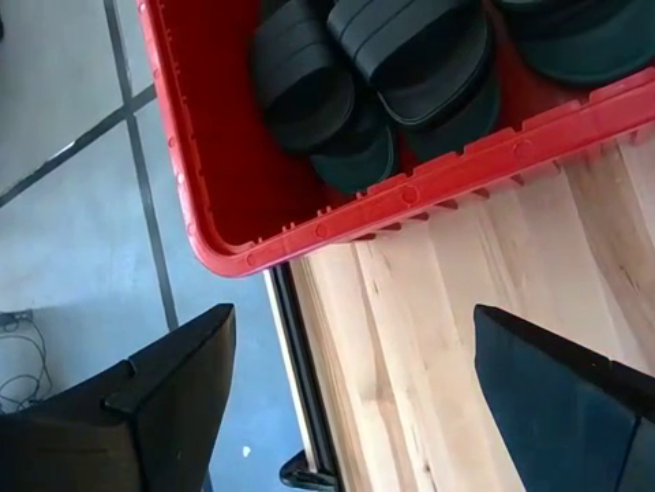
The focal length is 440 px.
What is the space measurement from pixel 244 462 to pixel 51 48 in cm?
241.6

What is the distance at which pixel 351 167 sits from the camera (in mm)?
484

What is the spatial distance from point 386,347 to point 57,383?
105.47 inches

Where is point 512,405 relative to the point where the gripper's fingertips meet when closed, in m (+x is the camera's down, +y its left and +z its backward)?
(0.012, -0.029, 0.021)

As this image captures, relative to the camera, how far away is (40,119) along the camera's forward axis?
2522mm

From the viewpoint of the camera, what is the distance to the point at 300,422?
537 mm

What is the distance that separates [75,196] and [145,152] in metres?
0.632

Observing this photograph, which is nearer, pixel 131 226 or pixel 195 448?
pixel 195 448

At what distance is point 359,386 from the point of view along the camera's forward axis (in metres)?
0.508

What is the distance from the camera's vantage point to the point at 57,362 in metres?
2.493

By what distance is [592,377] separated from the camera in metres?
0.069

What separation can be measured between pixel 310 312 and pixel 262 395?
4.174 ft

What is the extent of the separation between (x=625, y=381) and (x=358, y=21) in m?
0.352

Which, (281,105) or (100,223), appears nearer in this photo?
(281,105)

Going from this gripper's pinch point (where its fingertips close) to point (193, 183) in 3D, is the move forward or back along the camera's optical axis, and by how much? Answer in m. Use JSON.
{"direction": "forward", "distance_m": 0.251}

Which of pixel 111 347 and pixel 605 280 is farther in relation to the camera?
pixel 111 347

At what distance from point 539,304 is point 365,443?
250mm

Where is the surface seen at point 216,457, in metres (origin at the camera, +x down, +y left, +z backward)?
(0.886, 0.468, -1.834)

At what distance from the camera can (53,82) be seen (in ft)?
7.974

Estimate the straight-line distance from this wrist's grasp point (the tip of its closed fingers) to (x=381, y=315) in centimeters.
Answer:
39.0

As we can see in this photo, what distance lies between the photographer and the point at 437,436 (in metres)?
0.464

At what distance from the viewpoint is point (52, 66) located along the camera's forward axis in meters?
2.434

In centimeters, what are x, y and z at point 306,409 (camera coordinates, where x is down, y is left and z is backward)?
(19.7, 2.6, -53.1)

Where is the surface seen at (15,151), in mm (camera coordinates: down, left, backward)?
(-587, 1932, -2688)

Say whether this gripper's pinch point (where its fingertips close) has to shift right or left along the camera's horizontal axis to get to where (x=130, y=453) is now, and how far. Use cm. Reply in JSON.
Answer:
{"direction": "left", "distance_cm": 3.4}

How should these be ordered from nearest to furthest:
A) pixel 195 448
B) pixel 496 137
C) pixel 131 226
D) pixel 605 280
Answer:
pixel 195 448, pixel 496 137, pixel 605 280, pixel 131 226

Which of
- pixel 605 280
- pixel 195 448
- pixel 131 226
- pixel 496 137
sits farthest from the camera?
pixel 131 226
